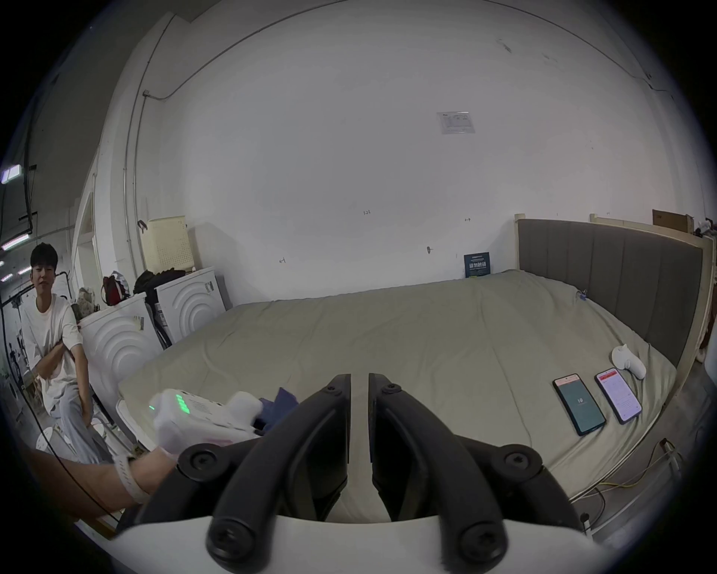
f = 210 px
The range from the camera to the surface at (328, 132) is 112 cm.
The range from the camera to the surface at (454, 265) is 123 cm.
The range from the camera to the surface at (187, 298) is 113 cm.
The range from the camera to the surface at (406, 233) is 123 cm.
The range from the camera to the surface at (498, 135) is 92 cm.
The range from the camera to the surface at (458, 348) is 54 cm.
